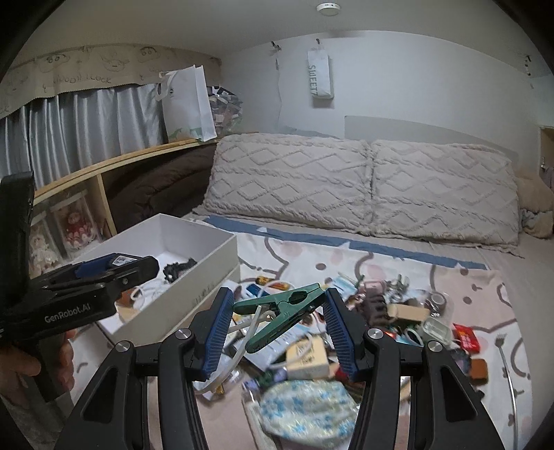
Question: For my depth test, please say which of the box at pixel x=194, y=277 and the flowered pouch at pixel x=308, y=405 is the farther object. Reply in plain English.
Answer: The box is the farther one.

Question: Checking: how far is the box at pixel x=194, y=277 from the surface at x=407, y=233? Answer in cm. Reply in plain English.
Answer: My estimate is 62.5cm.

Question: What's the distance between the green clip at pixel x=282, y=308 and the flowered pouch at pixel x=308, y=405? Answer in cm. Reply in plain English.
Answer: ~16.9cm

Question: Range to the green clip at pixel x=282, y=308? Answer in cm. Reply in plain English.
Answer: That's 10.8cm.

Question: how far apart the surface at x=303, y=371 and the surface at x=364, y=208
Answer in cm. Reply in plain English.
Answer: Around 59.5cm, point to point.

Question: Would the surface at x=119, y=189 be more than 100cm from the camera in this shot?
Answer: nope

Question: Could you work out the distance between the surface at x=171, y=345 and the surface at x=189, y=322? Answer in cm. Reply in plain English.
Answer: Around 29.5cm.

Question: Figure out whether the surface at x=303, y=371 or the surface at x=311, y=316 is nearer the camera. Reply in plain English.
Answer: the surface at x=303, y=371

